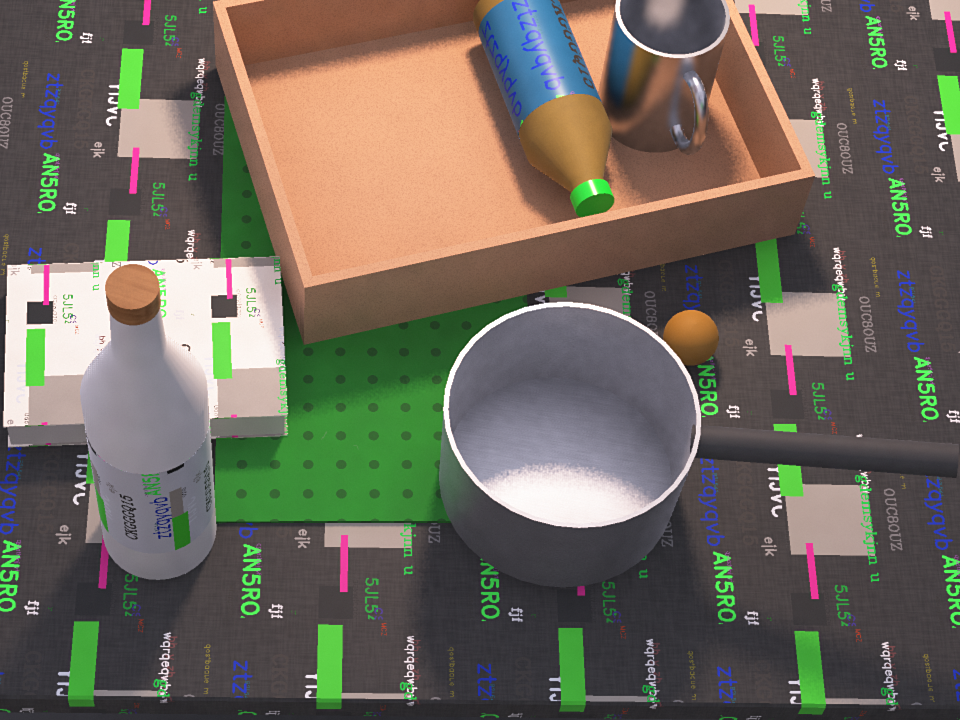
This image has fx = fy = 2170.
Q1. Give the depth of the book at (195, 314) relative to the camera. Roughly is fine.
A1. 1.5 meters

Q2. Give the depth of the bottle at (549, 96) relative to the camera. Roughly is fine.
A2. 1.6 meters

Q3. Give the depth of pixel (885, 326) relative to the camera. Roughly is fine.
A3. 1.6 meters

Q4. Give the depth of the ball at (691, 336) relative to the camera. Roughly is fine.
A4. 1.5 meters

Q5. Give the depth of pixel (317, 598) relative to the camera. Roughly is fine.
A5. 1.4 meters

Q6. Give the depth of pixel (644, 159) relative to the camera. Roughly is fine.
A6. 1.7 meters

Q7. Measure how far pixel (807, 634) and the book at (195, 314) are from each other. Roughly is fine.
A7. 0.5 meters

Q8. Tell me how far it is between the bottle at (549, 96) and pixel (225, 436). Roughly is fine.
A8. 0.3 meters

